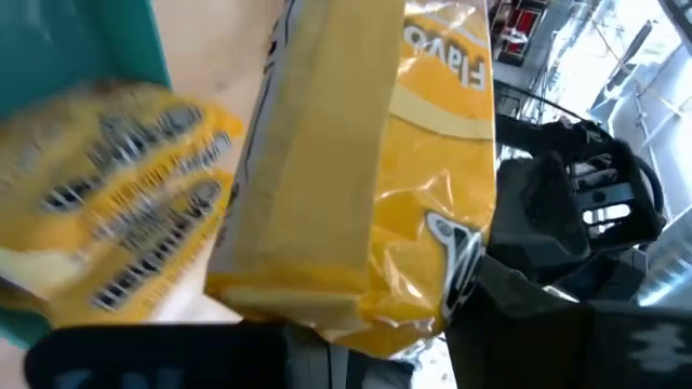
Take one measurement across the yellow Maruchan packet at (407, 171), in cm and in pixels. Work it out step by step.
Actual span ≈ 5.4 cm
Edge pixels: (250, 128), (494, 196)
Span in pixels = √((494 − 250)² + (196 − 128)²) = 253 px
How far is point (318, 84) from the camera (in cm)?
7.1
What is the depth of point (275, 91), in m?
0.073
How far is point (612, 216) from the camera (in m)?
0.204
